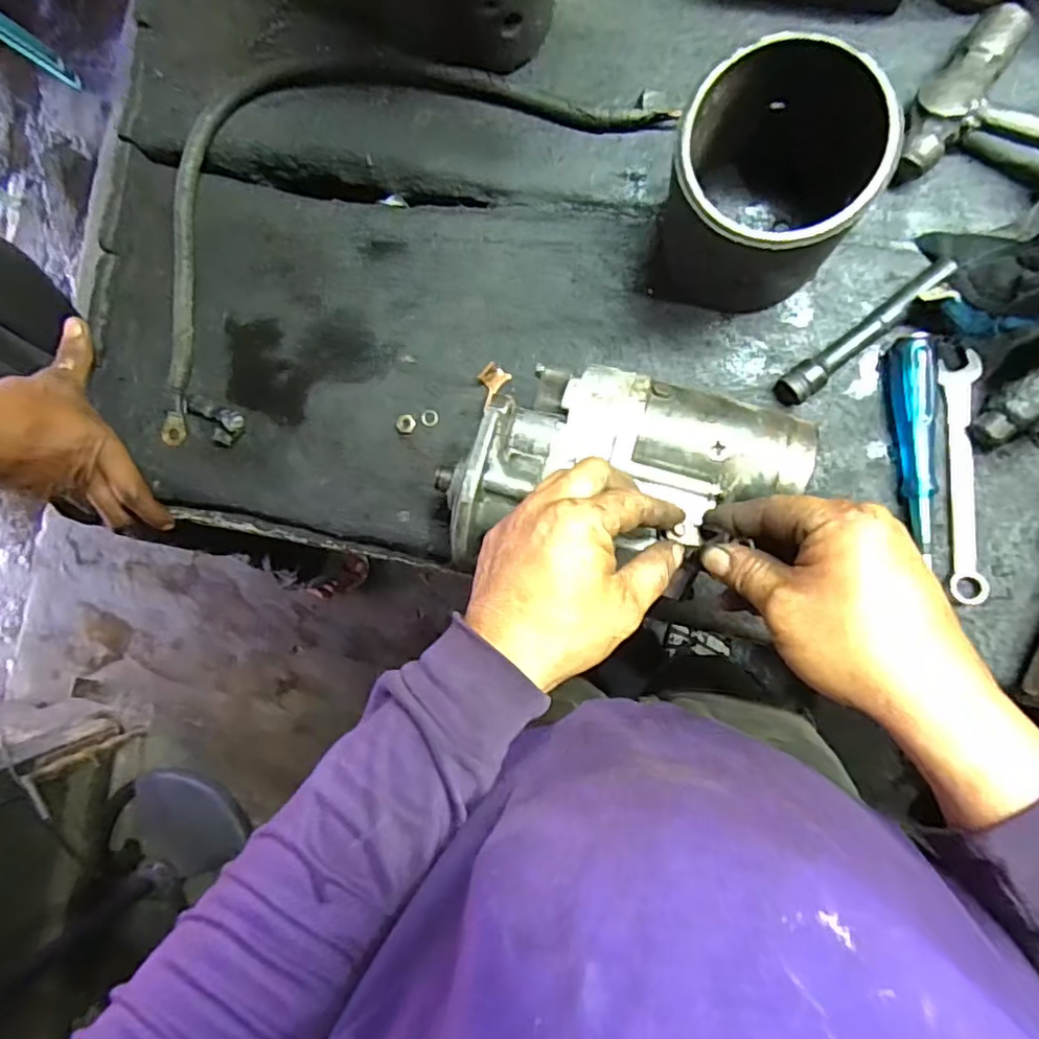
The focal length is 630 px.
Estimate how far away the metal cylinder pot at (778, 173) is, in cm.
38.5
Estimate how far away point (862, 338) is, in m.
0.414
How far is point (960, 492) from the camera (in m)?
0.413
